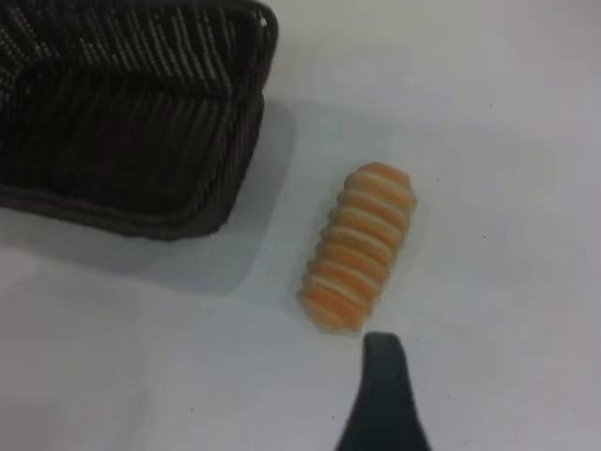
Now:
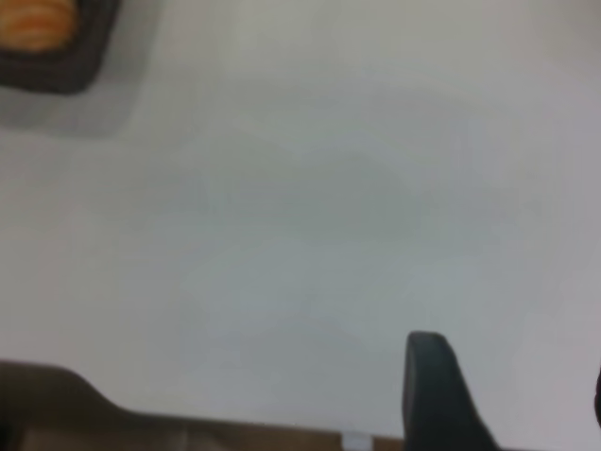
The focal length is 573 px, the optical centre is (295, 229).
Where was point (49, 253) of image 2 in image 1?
[153, 407]
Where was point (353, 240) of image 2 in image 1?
[460, 426]
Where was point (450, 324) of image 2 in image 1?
out of view
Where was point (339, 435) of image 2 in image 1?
out of view
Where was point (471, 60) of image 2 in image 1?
[597, 231]
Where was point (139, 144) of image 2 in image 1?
[247, 298]
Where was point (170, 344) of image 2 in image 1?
out of view
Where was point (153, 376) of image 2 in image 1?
out of view
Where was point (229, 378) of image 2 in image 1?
out of view
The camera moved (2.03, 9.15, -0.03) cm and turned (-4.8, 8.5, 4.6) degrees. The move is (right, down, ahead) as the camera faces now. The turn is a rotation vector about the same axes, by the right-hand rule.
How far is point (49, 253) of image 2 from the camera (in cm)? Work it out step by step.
Same point in image 1: (153, 407)
Lens distortion: small
Corrected for the turn = (153, 407) rotated by (4.8, -8.5, -4.6) degrees = (77, 377)
Disparity in y = 377 − 253 = 124 px
Pixels from centre = 377 − 229 = 148 px
Depth = (focal length × move down − pixels from centre × move ahead) ÷ disparity = (573 × 9.15 − 148 × (-0.03)) ÷ 124 = (5242.95 − (-4.44)) ÷ 124 = 5247.39 ÷ 124 = 42.3 cm
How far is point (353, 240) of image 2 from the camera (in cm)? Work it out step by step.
Same point in image 1: (460, 426)
Lens distortion: small
Corrected for the turn = (460, 426) rotated by (4.8, -8.5, -4.6) degrees = (381, 359)
Disparity in y = 359 − 240 = 119 px
Pixels from centre = 359 − 229 = 130 px
Depth = (focal length × move down − pixels from centre × move ahead) ÷ disparity = (573 × 9.15 − 130 × (-0.03)) ÷ 119 = (5242.95 − (-3.9)) ÷ 119 = 5246.85 ÷ 119 = 44.1 cm
